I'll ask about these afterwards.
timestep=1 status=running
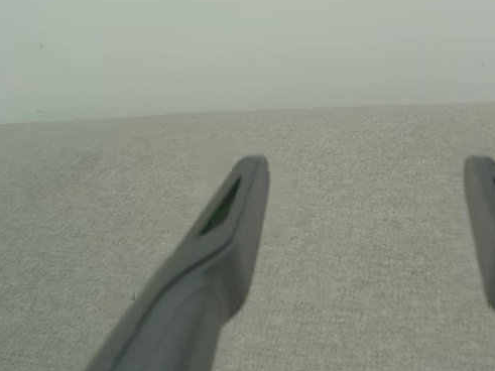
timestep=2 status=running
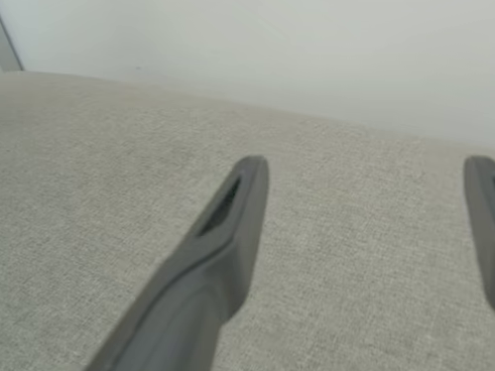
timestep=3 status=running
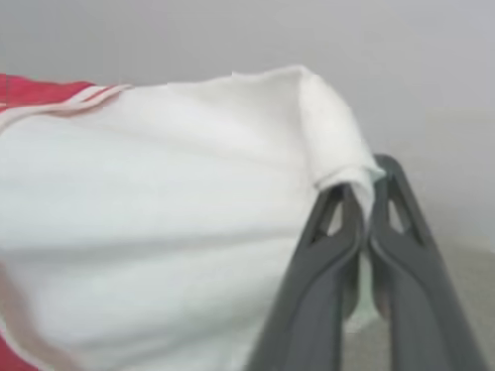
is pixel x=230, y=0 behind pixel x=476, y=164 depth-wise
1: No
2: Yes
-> 1
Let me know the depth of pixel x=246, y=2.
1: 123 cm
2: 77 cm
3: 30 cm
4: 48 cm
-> 4
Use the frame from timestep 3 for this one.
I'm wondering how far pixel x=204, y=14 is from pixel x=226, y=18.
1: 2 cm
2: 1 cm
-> 1
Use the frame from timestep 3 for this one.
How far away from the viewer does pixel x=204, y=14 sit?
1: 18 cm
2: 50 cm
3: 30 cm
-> 2
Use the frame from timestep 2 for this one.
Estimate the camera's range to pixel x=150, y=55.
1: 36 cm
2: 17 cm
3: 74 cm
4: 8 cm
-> 3
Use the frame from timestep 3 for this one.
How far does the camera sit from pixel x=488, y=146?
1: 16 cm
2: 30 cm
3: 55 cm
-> 3
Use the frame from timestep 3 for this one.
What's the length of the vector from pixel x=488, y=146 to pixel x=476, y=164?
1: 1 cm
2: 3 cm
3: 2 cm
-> 2
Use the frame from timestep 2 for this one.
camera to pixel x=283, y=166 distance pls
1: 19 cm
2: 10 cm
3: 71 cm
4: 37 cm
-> 4
